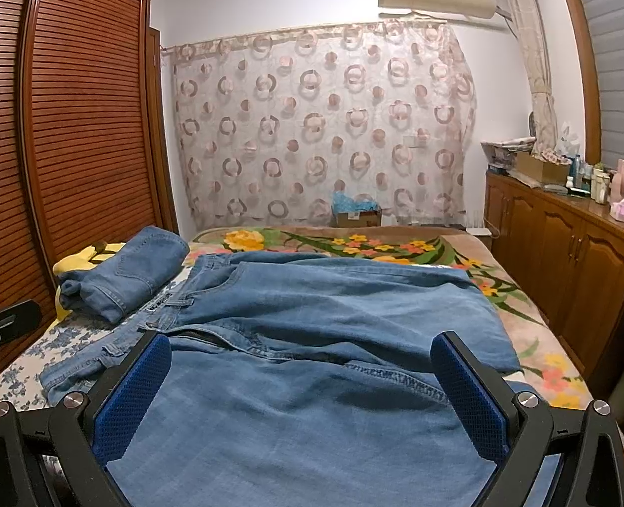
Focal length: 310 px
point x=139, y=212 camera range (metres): 1.37
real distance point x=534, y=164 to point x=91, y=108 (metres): 2.29
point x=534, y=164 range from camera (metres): 1.44
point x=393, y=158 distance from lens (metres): 2.14
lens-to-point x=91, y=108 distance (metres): 0.95
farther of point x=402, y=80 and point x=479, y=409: point x=402, y=80
